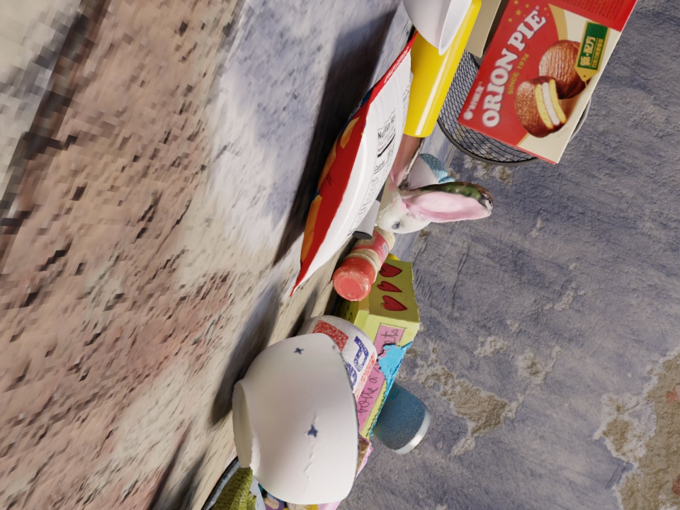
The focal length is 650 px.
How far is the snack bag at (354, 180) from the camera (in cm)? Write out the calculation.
Edge pixels: (411, 38), (295, 291)
Actual size ~ 17.7 cm
Apparent size = sqrt((411 - 295)**2 + (291 - 38)**2) = 278 px
Depth = focal length * actual size / apparent size = 650 * 17.7 / 278 = 41.4 cm
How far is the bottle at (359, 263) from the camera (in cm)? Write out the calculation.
Edge pixels: (379, 227), (343, 298)
Actual size ~ 8.7 cm
Apparent size = sqrt((379 - 343)**2 + (298 - 227)**2) = 80 px
Depth = focal length * actual size / apparent size = 650 * 8.7 / 80 = 70.7 cm
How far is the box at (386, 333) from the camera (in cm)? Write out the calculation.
Edge pixels: (392, 256), (367, 437)
Actual size ~ 22.7 cm
Apparent size = sqrt((392 - 367)**2 + (437 - 256)**2) = 183 px
Depth = focal length * actual size / apparent size = 650 * 22.7 / 183 = 80.6 cm
